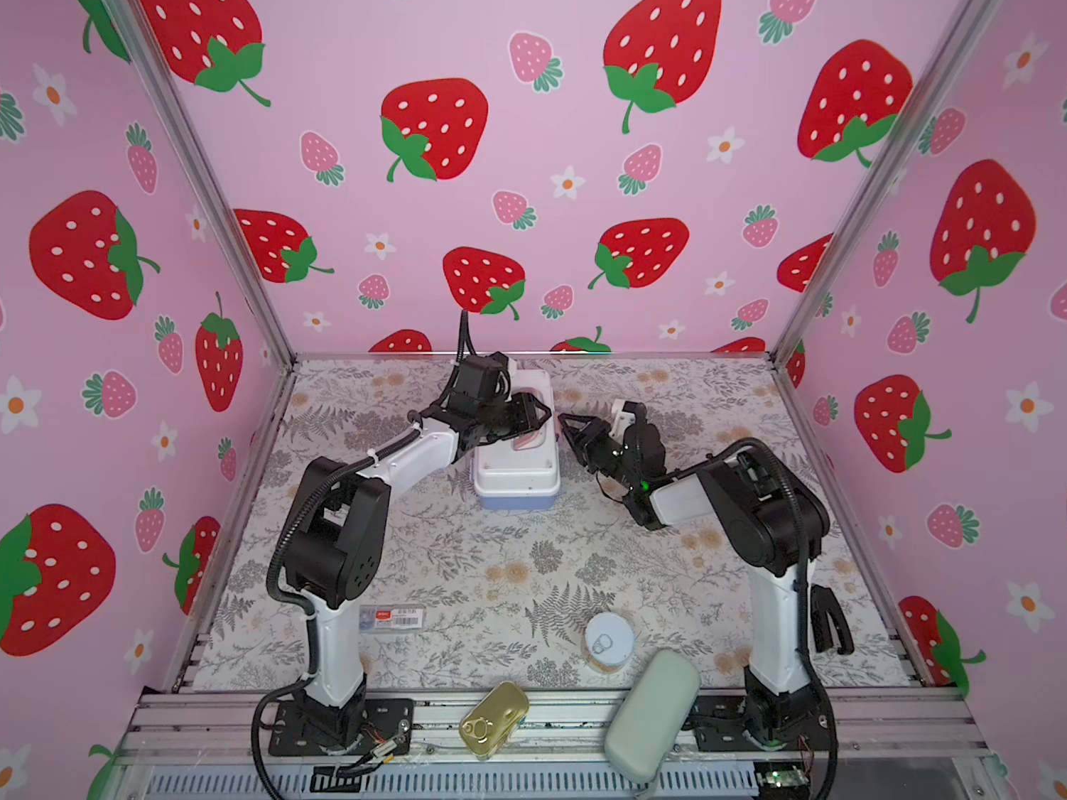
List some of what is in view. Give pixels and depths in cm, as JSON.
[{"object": "grey green glasses case", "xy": [648, 723], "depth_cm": 73.0}, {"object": "gold sardine tin", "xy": [493, 720], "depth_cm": 72.2}, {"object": "aluminium front rail frame", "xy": [183, 743], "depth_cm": 75.1}]
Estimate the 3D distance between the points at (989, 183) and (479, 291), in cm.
85.2
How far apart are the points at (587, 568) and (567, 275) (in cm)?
60.0
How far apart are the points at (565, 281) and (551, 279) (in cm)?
3.2
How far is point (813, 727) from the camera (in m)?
0.747
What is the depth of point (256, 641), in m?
0.835
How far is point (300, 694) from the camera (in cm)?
64.5
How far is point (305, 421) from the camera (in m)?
1.120
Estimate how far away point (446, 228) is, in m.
1.025
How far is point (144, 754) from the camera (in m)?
0.742
